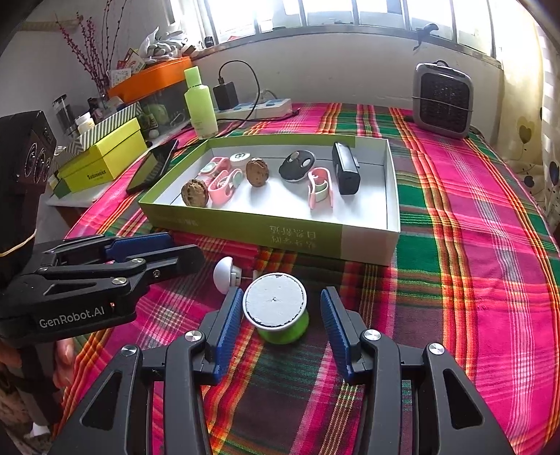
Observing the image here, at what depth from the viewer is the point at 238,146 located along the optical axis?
0.287 m

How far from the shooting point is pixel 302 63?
1.615 ft

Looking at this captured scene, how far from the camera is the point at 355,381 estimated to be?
62 millimetres

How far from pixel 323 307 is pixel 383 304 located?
0.159 feet

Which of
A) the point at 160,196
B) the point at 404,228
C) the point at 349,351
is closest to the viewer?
the point at 349,351

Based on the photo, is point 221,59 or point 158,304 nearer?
point 158,304

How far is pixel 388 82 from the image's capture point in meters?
0.448

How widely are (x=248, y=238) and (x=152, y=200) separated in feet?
0.428

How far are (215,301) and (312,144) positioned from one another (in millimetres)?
202

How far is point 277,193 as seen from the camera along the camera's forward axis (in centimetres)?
22.7

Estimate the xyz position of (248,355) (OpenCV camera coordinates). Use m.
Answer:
(-0.019, 0.078, 0.119)

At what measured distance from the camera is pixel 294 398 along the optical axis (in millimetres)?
96

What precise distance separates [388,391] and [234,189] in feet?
0.758

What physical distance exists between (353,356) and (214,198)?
0.652 feet

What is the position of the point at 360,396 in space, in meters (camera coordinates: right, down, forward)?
(0.044, 0.091, 0.090)

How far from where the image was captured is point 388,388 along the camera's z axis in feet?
0.156

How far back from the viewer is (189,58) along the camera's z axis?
0.498 meters

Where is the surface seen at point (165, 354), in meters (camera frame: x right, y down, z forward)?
(-0.043, 0.047, 0.066)

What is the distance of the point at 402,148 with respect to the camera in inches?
10.37

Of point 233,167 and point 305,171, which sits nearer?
point 305,171

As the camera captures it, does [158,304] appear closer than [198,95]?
Yes

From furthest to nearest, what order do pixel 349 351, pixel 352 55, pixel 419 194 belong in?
pixel 352 55 → pixel 419 194 → pixel 349 351

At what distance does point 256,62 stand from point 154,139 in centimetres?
37.2
